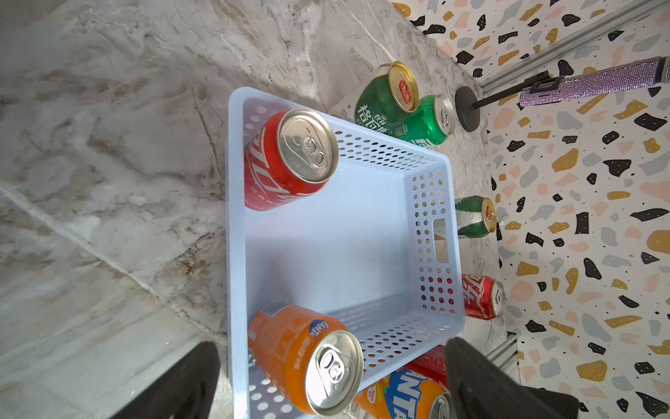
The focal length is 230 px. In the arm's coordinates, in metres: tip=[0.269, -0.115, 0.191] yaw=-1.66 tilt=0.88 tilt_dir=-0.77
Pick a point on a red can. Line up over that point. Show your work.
Red can: at (291, 156)
Where the gripper would land: (249, 312)
Offset right in the image ~ 0.012 m
Offset up in the image ~ 0.103 m
Image right, in the arm's axes = (cos(yaw), sin(yaw)) = (cos(-1.66), sin(-1.66)) = (-0.089, -0.996)
Image up, in the arm's axes = (-sin(yaw), cos(yaw)) = (0.996, -0.089)
Move = offset right * image right + offset up * image up = 0.012 * (-0.089, -0.996) + 0.103 * (0.996, -0.089) = (0.102, -0.021) m
New position = tip + move = (0.269, -0.115) + (0.102, -0.021) = (0.371, -0.136) m
Length of the move = sqrt(0.102**2 + (-0.021)**2) = 0.104 m
Lined up to begin with (within 0.02 m)? 0.104 >= 0.02, so no
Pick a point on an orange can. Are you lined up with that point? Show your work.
Orange can: at (308, 354)
Where the gripper would land: (249, 312)
Offset right in the image ~ 0.033 m
Offset up in the image ~ -0.026 m
Image right, in the arm's axes = (cos(yaw), sin(yaw)) = (cos(-1.66), sin(-1.66)) = (-0.089, -0.996)
Image up, in the arm's axes = (-sin(yaw), cos(yaw)) = (0.996, -0.089)
Move = offset right * image right + offset up * image up = 0.033 * (-0.089, -0.996) + (-0.026) * (0.996, -0.089) = (-0.029, -0.031) m
New position = tip + move = (0.269, -0.115) + (-0.029, -0.031) = (0.240, -0.146) m
Length of the move = sqrt((-0.029)**2 + (-0.031)**2) = 0.042 m
Lined up (within 0.02 m)? 0.042 >= 0.02, so no
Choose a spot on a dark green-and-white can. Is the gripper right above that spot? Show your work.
Dark green-and-white can: at (475, 208)
Where the gripper would land: (249, 312)
Offset right in the image ~ 0.330 m
Offset up in the image ~ 0.110 m
Image right, in the arm's axes = (cos(yaw), sin(yaw)) = (cos(-1.66), sin(-1.66)) = (-0.089, -0.996)
Image up, in the arm's axes = (-sin(yaw), cos(yaw)) = (0.996, -0.089)
Move = offset right * image right + offset up * image up = 0.330 * (-0.089, -0.996) + 0.110 * (0.996, -0.089) = (0.080, -0.338) m
New position = tip + move = (0.269, -0.115) + (0.080, -0.338) = (0.349, -0.453) m
Length of the move = sqrt(0.080**2 + (-0.338)**2) = 0.347 m
Lined up (within 0.02 m)? 0.347 >= 0.02, so no
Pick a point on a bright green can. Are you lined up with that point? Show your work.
Bright green can: at (429, 125)
Where the gripper would land: (249, 312)
Offset right in the image ~ 0.212 m
Offset up in the image ~ 0.199 m
Image right, in the arm's axes = (cos(yaw), sin(yaw)) = (cos(-1.66), sin(-1.66)) = (-0.089, -0.996)
Image up, in the arm's axes = (-sin(yaw), cos(yaw)) = (0.996, -0.089)
Move = offset right * image right + offset up * image up = 0.212 * (-0.089, -0.996) + 0.199 * (0.996, -0.089) = (0.179, -0.229) m
New position = tip + move = (0.269, -0.115) + (0.179, -0.229) = (0.448, -0.344) m
Length of the move = sqrt(0.179**2 + (-0.229)**2) = 0.291 m
Lined up (within 0.02 m)? 0.291 >= 0.02, so no
